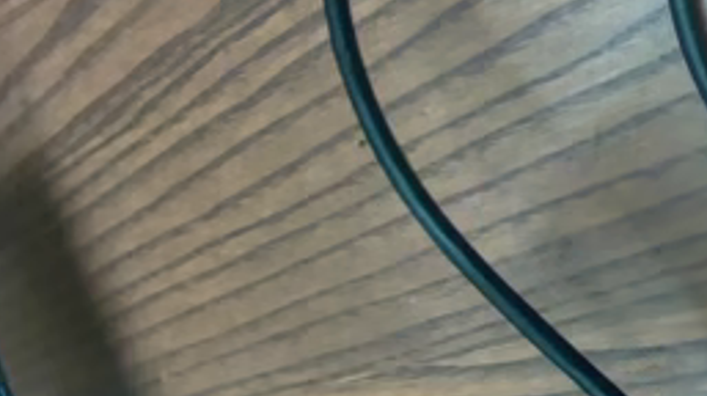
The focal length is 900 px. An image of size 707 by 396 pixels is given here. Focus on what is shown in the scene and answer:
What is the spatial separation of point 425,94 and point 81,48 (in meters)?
0.105

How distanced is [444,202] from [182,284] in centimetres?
8.9

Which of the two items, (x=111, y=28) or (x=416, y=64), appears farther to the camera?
(x=111, y=28)

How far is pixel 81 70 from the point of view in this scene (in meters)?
0.259

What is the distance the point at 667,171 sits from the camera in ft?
0.576

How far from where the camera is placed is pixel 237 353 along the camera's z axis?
253 mm

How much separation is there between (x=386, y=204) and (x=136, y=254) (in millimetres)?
87

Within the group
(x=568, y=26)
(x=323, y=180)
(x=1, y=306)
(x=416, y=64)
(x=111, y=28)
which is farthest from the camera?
(x=1, y=306)

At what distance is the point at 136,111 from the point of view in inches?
9.90

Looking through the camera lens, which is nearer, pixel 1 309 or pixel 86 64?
pixel 86 64

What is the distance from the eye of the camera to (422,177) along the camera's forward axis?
20.7 centimetres

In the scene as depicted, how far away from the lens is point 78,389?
294 millimetres

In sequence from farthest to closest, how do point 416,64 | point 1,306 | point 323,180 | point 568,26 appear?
point 1,306, point 323,180, point 416,64, point 568,26

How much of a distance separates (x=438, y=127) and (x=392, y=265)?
1.45 inches

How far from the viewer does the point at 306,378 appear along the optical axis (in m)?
0.241

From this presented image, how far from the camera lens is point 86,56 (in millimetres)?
257

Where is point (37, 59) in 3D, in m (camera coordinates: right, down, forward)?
(-0.086, -0.038, 0.268)

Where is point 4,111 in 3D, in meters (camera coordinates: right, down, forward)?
(-0.100, -0.024, 0.281)

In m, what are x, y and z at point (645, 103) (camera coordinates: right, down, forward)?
(0.058, -0.019, 0.175)

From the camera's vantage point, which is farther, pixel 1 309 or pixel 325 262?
pixel 1 309

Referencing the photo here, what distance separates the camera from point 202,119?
240 millimetres

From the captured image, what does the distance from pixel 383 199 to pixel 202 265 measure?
2.50 inches

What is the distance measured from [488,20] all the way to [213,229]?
9.7 cm
